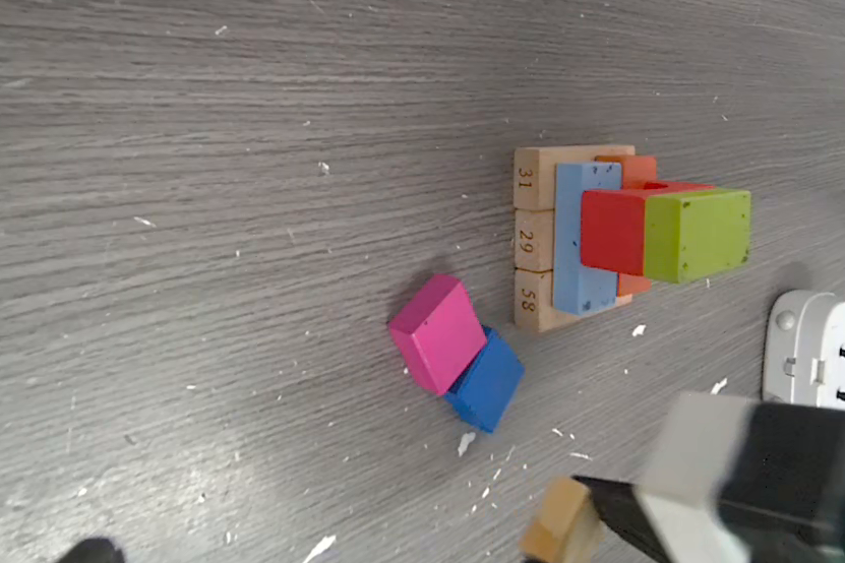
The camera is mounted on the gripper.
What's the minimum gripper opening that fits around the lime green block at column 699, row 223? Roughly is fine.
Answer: 0.03 metres
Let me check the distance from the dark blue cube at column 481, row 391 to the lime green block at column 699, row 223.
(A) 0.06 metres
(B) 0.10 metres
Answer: (B)
